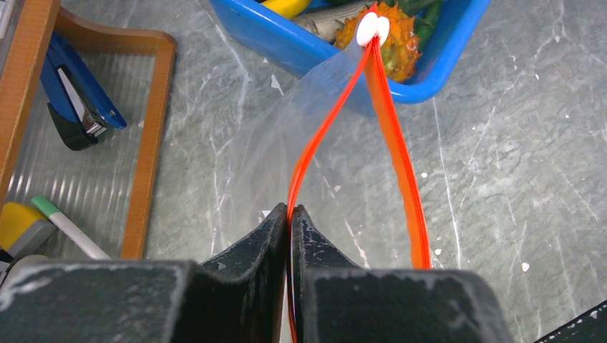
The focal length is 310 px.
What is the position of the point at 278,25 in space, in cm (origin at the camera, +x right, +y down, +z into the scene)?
(-2.3, -14.0, 29.0)

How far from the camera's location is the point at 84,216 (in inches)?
14.25

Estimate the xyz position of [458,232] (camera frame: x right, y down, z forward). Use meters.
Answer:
(0.190, 0.072, 0.374)

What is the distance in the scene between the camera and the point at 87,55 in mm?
410

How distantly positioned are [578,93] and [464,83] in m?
0.160

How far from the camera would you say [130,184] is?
37.3 cm

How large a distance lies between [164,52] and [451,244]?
0.429 metres

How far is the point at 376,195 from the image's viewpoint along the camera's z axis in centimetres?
38.2

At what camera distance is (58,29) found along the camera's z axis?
1.218ft

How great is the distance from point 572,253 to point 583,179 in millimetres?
98

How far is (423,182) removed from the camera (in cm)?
38.8

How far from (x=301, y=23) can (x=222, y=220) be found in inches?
10.13

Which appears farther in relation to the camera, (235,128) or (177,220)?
(235,128)

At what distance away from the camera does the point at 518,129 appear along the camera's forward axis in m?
0.410

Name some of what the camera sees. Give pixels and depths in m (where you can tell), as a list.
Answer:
- blue stapler (79, 93): 0.355 m
- clear zip-top bag (286, 136)

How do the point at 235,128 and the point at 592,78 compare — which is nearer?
the point at 235,128

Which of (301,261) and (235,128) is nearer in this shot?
(301,261)

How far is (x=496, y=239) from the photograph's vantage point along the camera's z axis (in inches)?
14.73
